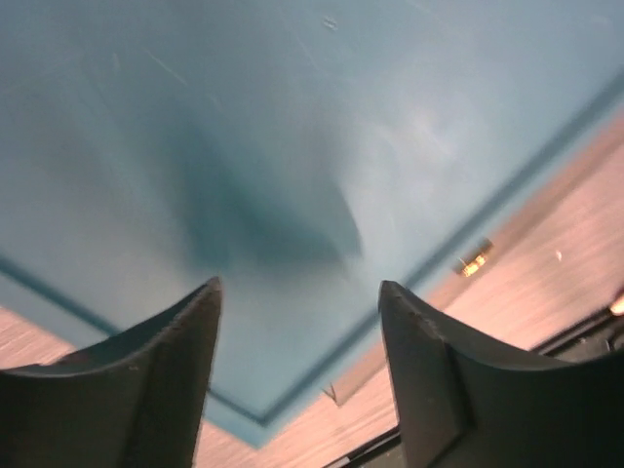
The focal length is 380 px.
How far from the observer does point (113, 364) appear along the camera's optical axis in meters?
0.07

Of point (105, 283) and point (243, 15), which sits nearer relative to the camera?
point (243, 15)

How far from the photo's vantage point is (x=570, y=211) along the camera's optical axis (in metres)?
0.38

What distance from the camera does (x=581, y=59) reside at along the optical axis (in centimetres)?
15.9

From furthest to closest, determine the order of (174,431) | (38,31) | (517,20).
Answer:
(517,20) > (38,31) > (174,431)

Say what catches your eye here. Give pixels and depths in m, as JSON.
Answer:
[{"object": "teal lid", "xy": [292, 117], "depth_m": 0.147}]

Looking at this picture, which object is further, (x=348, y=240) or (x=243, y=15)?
(x=348, y=240)

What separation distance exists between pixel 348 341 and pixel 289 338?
29 mm

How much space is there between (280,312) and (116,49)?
0.396 feet

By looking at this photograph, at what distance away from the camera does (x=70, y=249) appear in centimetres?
15.1

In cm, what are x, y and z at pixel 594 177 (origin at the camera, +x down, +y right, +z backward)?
(-5.7, 27.5, -37.0)

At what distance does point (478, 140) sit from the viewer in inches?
6.43

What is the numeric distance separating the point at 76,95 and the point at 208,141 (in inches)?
1.86

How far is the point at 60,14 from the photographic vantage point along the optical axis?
125 millimetres

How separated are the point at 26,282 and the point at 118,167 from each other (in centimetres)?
6.1

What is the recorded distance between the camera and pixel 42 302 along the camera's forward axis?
0.15 m

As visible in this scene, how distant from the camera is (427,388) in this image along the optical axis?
3.65 inches

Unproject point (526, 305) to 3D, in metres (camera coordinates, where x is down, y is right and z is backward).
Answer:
(0.075, 0.231, -0.410)
